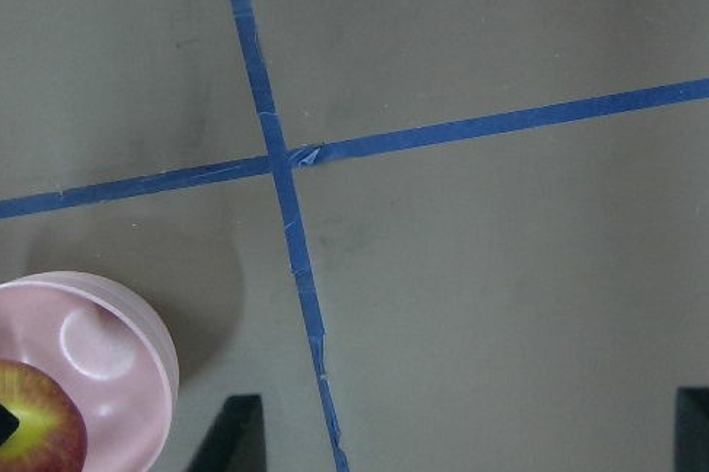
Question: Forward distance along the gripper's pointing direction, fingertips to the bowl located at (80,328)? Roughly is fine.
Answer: Approx. 8 inches.

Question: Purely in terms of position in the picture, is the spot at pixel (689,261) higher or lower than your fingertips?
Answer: Higher.

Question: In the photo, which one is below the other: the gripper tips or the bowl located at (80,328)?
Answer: The gripper tips.

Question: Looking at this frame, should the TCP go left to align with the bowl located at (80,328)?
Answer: yes

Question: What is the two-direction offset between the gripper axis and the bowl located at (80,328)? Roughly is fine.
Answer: 8 inches to the left, then 2 inches down.

